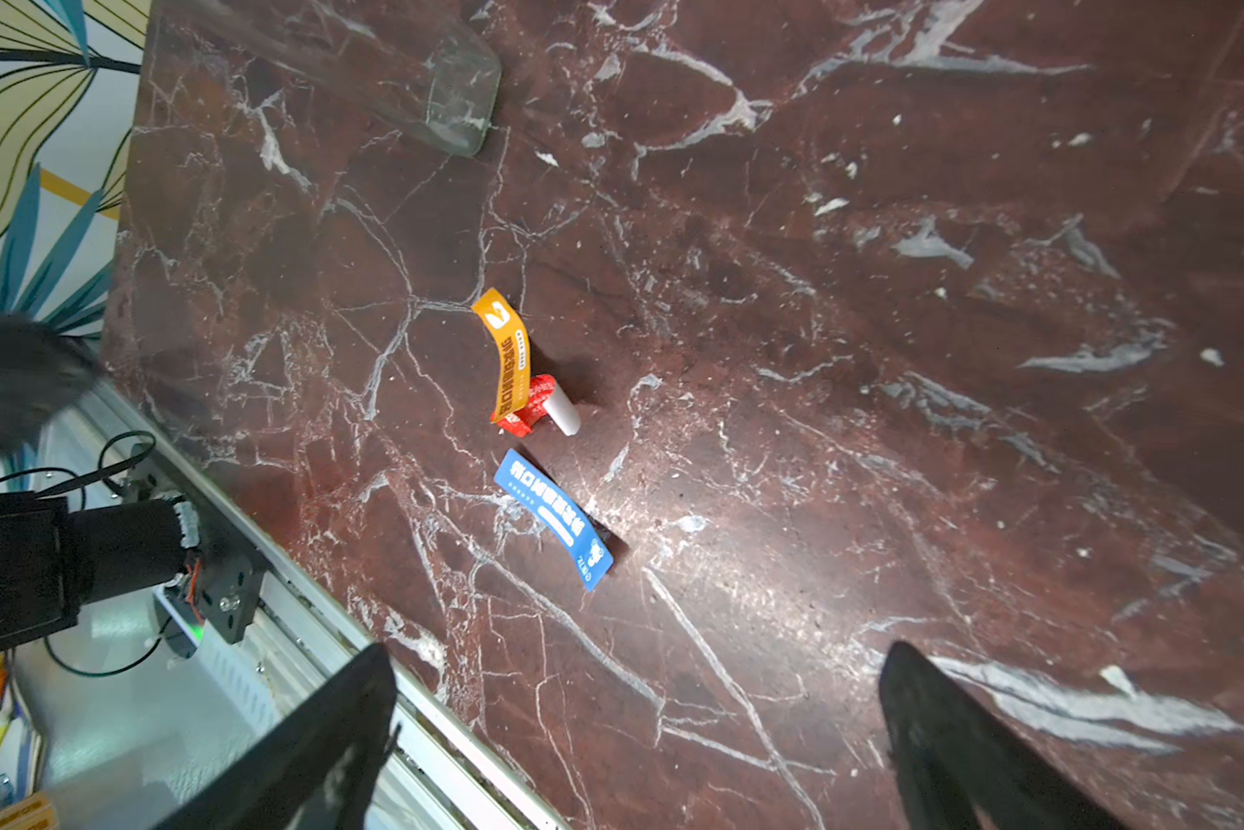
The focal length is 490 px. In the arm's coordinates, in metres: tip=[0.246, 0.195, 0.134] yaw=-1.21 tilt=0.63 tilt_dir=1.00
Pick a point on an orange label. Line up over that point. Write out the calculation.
Orange label: at (510, 360)
Where the gripper would land: (754, 525)
Error right in the image: about -0.127 m
Error up in the image: about 0.071 m
Image right, in the arm's axes = (cos(yaw), sin(yaw)) = (cos(-1.21), sin(-1.21)) = (0.353, -0.936)
Image up, in the arm's axes = (-sin(yaw), cos(yaw)) = (0.936, 0.353)
Move = error right * image right + error up * image up = -0.127 * (0.353, -0.936) + 0.071 * (0.936, 0.353) = (0.022, 0.144) m
Target = tip + move = (0.246, 0.195) + (0.022, 0.144) = (0.268, 0.339) m
Length of the move = sqrt(0.022^2 + 0.144^2) = 0.146 m
Lined up before moving (within 0.02 m)? 0.146 >= 0.02, so no
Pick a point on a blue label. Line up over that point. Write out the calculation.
Blue label: at (554, 519)
Where the gripper would land: (754, 525)
Error right in the image: about -0.104 m
Error up in the image: about -0.007 m
Image right, in the arm's axes = (cos(yaw), sin(yaw)) = (cos(-1.21), sin(-1.21)) = (0.353, -0.936)
Image up, in the arm's axes = (-sin(yaw), cos(yaw)) = (0.936, 0.353)
Move = error right * image right + error up * image up = -0.104 * (0.353, -0.936) + (-0.007) * (0.936, 0.353) = (-0.043, 0.095) m
Target = tip + move = (0.246, 0.195) + (-0.043, 0.095) = (0.203, 0.290) m
Length of the move = sqrt((-0.043)^2 + 0.095^2) = 0.104 m
Lined up before moving (within 0.02 m)? 0.104 >= 0.02, so no
